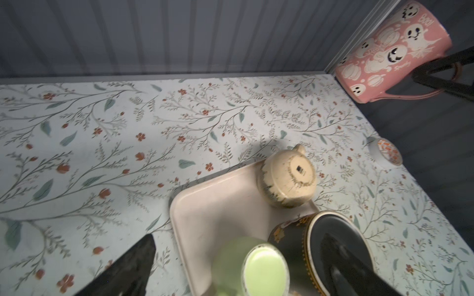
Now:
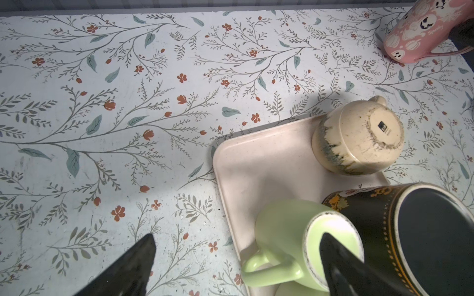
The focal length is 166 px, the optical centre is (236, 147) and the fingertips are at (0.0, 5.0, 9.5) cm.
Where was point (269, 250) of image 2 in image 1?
[222, 290]
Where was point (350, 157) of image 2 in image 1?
[281, 195]
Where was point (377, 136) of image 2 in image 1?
[296, 177]
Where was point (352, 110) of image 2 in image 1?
[278, 158]
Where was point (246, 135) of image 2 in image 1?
[201, 183]
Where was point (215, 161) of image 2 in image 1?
[172, 211]
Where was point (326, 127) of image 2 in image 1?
[263, 172]
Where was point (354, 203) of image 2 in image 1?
[287, 233]
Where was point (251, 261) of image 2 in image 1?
out of view
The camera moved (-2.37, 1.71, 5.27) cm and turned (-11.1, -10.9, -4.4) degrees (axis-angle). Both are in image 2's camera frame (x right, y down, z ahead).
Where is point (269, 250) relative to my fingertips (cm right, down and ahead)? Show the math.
Same point in image 1: (222, 290)
Lens distortion: small
Without the rotation = (222, 290) rotated by (11.1, 10.9, 4.4) degrees = (245, 241)
Shift in x = 245 - 269 = -24 px
Pixels from centre = 245 - 236 = 9 px
Depth = (focal length * move right - pixels from centre * move ahead) / shift = (166 * (-2.37) - 9 * 5.27) / (-24) = (-393.42 - 47.43) / (-24) = -440.85 / (-24) = 18.4 cm
Right of the camera ~ 3.6 cm
Down from the camera ~ 10.7 cm
Offset = (right, down, depth) - fingertips = (3.6, 10.7, 18.4) - (0.0, 5.0, 9.5) = (3.6, 5.7, 8.9) cm
Would the fingertips close on that exact spot? no
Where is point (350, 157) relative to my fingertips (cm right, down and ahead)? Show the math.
Same point in image 1: (281, 195)
Lens distortion: small
Without the rotation = (281, 195) rotated by (11.1, 10.9, 4.4) degrees = (312, 168)
Shift in x = 312 - 350 = -38 px
Pixels from centre = 312 - 236 = 76 px
Depth = (focal length * move right - pixels from centre * move ahead) / shift = (166 * (-2.37) - 76 * 5.27) / (-38) = (-393.42 - 400.52) / (-38) = -793.94 / (-38) = 20.9 cm
Right of the camera = (x - centre x) * depth / focal length = (350 - 236) * 20.9 / 166 = 14.4 cm
Down from the camera = (y - centre y) * depth / focal length = (157 - 147) * 20.9 / 166 = 1.3 cm
Offset = (right, down, depth) - fingertips = (14.4, 1.3, 20.9) - (0.0, 5.0, 9.5) = (14.4, -3.7, 11.4) cm
Would the fingertips close on that exact spot? no
